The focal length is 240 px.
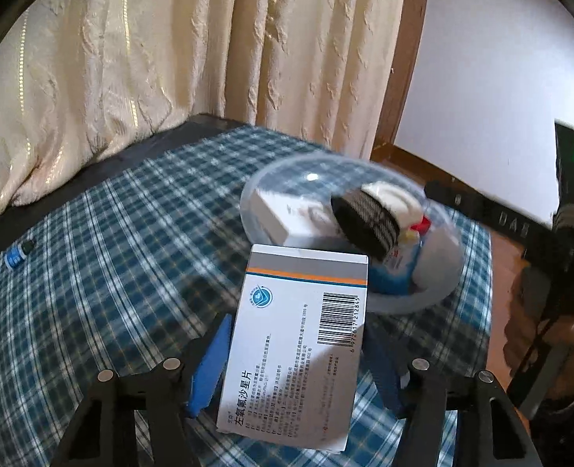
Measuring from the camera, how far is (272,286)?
0.354 feet

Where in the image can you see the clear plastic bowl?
(278, 179)

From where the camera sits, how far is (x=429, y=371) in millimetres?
60

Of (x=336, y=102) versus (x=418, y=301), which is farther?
(x=336, y=102)

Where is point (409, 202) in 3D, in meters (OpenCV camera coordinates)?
(0.119, -0.032, 0.214)

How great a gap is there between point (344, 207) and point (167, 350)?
168 mm

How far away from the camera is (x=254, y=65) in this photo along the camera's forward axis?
0.487 m

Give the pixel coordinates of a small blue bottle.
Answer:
(17, 255)

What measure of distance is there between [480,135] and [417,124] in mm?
650

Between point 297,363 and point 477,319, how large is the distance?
0.643 feet

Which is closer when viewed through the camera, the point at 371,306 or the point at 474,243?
the point at 371,306

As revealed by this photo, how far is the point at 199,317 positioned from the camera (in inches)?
6.18

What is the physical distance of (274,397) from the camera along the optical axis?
82mm

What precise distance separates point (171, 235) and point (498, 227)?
0.849ft

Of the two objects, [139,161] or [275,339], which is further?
[139,161]

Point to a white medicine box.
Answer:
[294, 352]

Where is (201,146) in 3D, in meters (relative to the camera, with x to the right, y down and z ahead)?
(-0.143, -0.147, 0.372)

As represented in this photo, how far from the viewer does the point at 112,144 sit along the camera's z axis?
1.145 feet

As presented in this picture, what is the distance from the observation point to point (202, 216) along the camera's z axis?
237 mm

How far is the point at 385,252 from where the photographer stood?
0.168 metres
